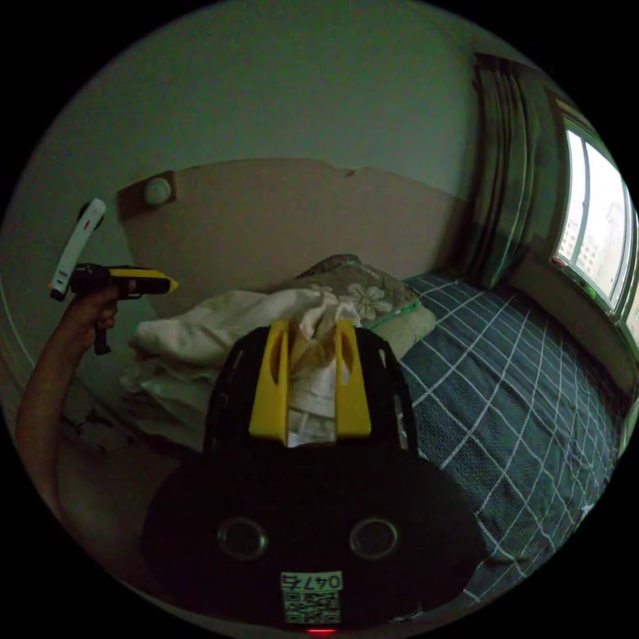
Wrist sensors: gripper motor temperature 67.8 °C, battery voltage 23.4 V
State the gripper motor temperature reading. 67.8 °C
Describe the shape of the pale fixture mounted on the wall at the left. round
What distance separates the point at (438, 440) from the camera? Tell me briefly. About 32.3cm from the camera.
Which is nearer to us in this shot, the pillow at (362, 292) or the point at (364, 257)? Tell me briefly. The pillow at (362, 292), I think.
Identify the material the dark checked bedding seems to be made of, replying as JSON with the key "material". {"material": "fabric"}
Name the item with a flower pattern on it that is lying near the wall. a pillow
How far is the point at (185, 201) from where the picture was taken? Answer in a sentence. The point at (185, 201) sits about 37.9cm away.
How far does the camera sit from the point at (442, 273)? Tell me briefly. Roughly 113.7cm from the viewpoint.
